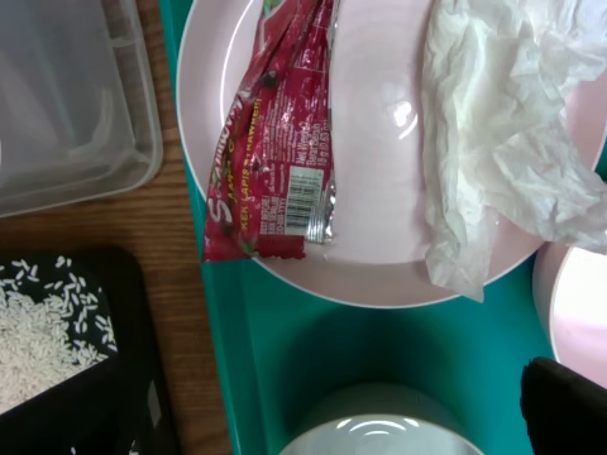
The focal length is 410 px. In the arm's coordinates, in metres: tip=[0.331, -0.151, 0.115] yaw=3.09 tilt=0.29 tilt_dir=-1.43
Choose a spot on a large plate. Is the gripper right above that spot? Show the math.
Large plate: at (367, 273)
Where the gripper would land: (347, 256)
Error right in the image ≈ 0.010 m
Error up in the image ≈ -0.007 m
Image right, in the arm's axes = (cos(yaw), sin(yaw)) = (cos(3.09), sin(3.09)) = (-0.999, 0.052)
Image up, in the arm's axes = (-sin(yaw), cos(yaw)) = (-0.052, -0.999)
Move = error right · image right + error up · image up = 0.010 · (-0.999, 0.052) + (-0.007) · (-0.052, -0.999) = (-0.010, 0.008) m
Goal = tip + move = (0.331, -0.151) + (-0.010, 0.008) = (0.321, -0.143) m
Distance to move = √((-0.010)² + 0.008²) = 0.013 m
Lined up (within 0.02 m)? 0.013 < 0.02, so yes
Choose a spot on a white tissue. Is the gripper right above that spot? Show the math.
White tissue: at (514, 49)
Where the gripper would land: (347, 256)
Error right in the image ≈ 0.063 m
Error up in the image ≈ 0.090 m
Image right, in the arm's axes = (cos(yaw), sin(yaw)) = (cos(3.09), sin(3.09)) = (-0.999, 0.052)
Image up, in the arm's axes = (-sin(yaw), cos(yaw)) = (-0.052, -0.999)
Move = error right · image right + error up · image up = 0.063 · (-0.999, 0.052) + 0.090 · (-0.052, -0.999) = (-0.068, -0.087) m
Goal = tip + move = (0.331, -0.151) + (-0.068, -0.087) = (0.263, -0.238) m
Distance to move = √((-0.068)² + (-0.087)²) = 0.110 m
Lined up (within 0.02 m)? 0.110 ≥ 0.02, so no
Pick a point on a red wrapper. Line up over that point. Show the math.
Red wrapper: at (272, 188)
Where the gripper would land: (347, 256)
Error right in the image ≈ -0.035 m
Error up in the image ≈ 0.034 m
Image right, in the arm's axes = (cos(yaw), sin(yaw)) = (cos(3.09), sin(3.09)) = (-0.999, 0.052)
Image up, in the arm's axes = (-sin(yaw), cos(yaw)) = (-0.052, -0.999)
Move = error right · image right + error up · image up = -0.035 · (-0.999, 0.052) + 0.034 · (-0.052, -0.999) = (0.033, -0.036) m
Goal = tip + move = (0.331, -0.151) + (0.033, -0.036) = (0.364, -0.187) m
Distance to move = √(0.033² + (-0.036)²) = 0.049 m
Lined up already (within 0.02 m)? 0.049 ≥ 0.02, so no
